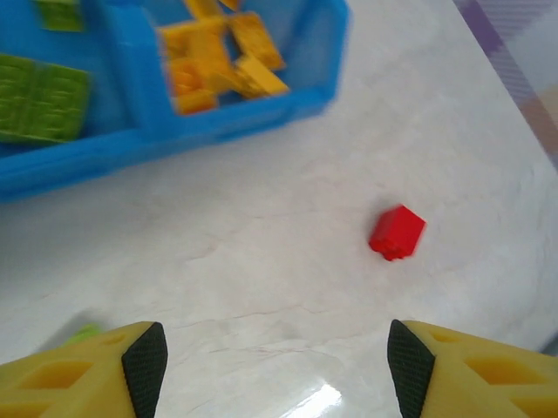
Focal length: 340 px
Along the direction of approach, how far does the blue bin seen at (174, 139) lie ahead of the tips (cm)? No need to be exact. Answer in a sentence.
The blue bin seen at (174, 139) lies ahead of the gripper tips, along the gripper axis, by 18 centimetres.
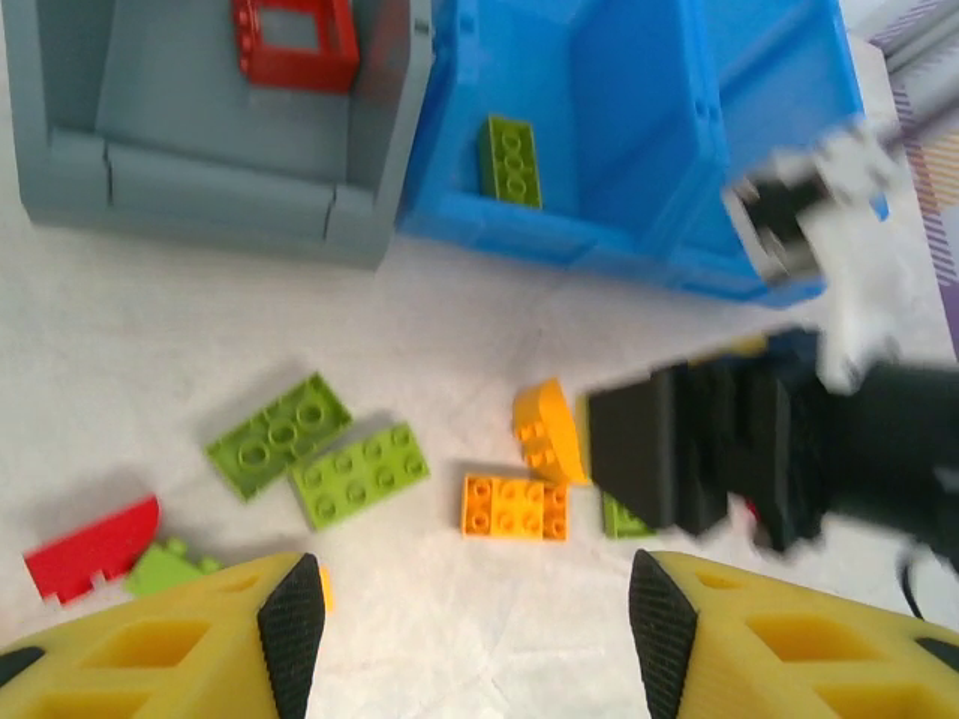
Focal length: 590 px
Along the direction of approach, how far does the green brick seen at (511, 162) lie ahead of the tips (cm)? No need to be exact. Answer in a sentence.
The green brick seen at (511, 162) lies ahead of the gripper tips, along the gripper axis, by 33 centimetres.
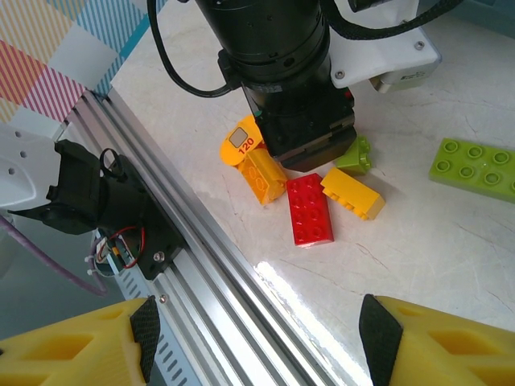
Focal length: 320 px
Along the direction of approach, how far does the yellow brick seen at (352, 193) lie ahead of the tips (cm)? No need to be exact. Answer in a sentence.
The yellow brick seen at (352, 193) lies ahead of the gripper tips, along the gripper axis, by 17 centimetres.
